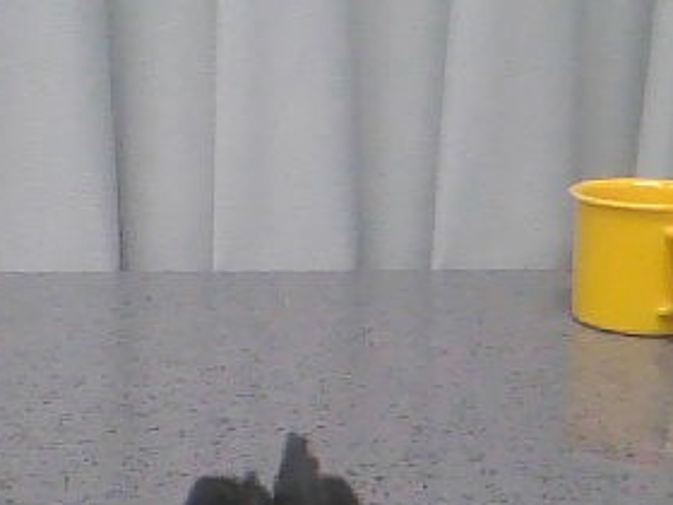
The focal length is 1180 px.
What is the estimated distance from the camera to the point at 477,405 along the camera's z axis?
1.632 ft

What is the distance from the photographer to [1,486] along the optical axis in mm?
411

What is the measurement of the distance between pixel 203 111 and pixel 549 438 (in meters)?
0.336

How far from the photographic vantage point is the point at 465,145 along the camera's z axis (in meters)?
0.708

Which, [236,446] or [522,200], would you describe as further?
[522,200]

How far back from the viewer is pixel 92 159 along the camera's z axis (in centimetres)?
69.9

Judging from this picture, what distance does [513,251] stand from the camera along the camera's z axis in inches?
28.82

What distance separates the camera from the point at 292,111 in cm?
70.1

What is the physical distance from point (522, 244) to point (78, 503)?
0.401m

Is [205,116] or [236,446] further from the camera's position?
[205,116]

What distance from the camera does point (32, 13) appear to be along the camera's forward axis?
67.5 cm

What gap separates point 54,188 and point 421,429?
1.072ft

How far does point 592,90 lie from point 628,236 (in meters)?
0.161

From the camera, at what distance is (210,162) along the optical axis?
2.351 feet

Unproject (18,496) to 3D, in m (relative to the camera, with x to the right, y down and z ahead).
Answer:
(-0.111, 0.085, 0.405)

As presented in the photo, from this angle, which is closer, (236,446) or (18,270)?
(236,446)

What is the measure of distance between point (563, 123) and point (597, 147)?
29mm

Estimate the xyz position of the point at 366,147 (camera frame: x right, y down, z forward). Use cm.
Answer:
(1.8, -6.4, 72.1)

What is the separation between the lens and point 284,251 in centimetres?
72.2

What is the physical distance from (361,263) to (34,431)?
311 mm

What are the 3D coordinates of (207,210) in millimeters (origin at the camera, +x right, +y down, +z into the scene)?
(-79, -26, 723)
